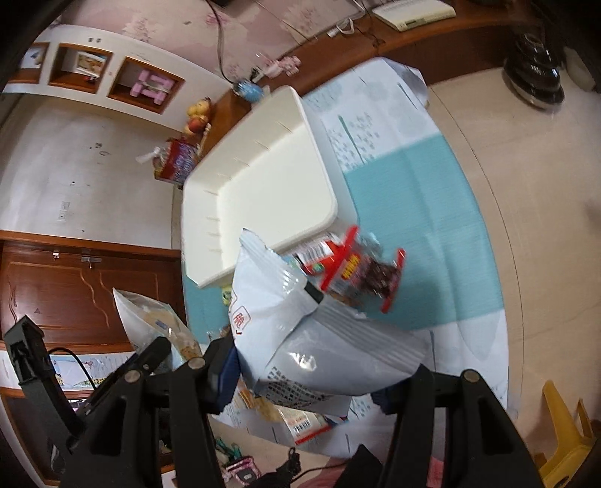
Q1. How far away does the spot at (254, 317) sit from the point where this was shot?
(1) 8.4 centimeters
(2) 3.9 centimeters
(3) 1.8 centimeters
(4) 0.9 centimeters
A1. (1) 8.4 centimeters

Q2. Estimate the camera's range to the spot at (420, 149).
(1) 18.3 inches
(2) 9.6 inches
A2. (2) 9.6 inches

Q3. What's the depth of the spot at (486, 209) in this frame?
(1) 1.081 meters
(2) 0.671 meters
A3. (2) 0.671 meters

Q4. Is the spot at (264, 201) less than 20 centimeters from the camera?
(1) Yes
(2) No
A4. (2) No

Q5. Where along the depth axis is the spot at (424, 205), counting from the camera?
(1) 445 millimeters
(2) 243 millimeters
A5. (2) 243 millimeters

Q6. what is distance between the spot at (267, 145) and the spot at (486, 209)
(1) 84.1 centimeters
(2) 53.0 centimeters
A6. (1) 84.1 centimeters

